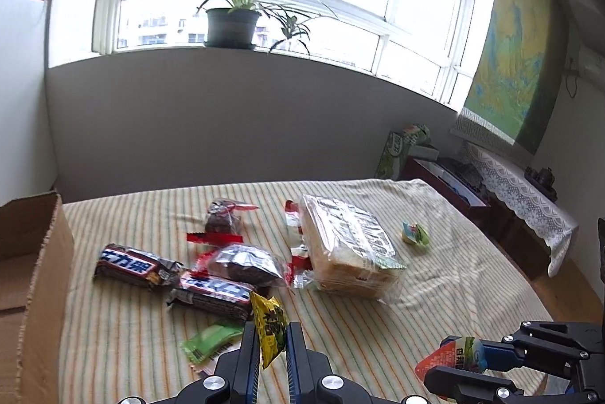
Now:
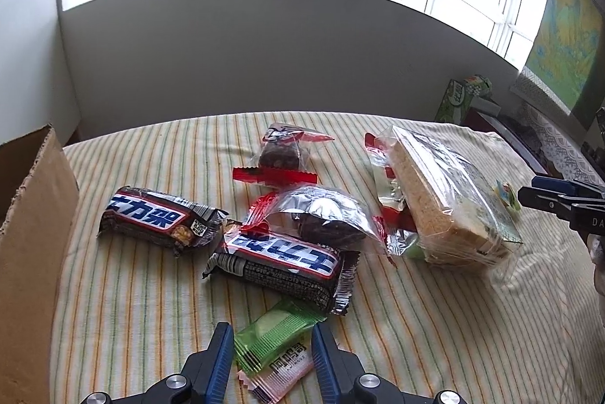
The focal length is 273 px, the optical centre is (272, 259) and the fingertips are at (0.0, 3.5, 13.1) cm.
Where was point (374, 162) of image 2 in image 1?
[289, 223]
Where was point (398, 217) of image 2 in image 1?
[304, 261]
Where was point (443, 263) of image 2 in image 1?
[332, 289]
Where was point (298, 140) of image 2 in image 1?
[232, 211]
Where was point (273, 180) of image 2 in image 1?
[214, 241]
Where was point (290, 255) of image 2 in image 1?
[222, 289]
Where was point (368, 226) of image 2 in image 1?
[275, 269]
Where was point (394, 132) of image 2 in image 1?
[303, 199]
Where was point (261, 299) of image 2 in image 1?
[205, 318]
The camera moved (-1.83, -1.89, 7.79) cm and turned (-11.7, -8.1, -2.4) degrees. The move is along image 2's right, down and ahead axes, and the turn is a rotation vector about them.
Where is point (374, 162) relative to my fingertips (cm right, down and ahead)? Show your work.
Match in image 1: (289, 223)
Lens distortion: too large to triangulate
Depth ~ 19.7 cm
Right of the camera ~ 8.1 cm
Down from the camera ~ -7.7 cm
From the fingertips = (right, down, depth) - fingertips = (8.1, -7.7, 19.7) - (0.0, 3.5, 13.1) = (8.1, -11.2, 6.6) cm
Between the fingers? no
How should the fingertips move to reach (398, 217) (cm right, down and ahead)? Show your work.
Match in image 1: (304, 261)
Lens distortion: too large to triangulate
Depth ~ 17.1 cm
Right of the camera ~ 8.6 cm
Down from the camera ~ -2.9 cm
From the fingertips = (right, down, depth) - fingertips = (8.6, -2.9, 17.1) - (0.0, 3.5, 13.1) = (8.6, -6.4, 4.0) cm
Between the fingers? no
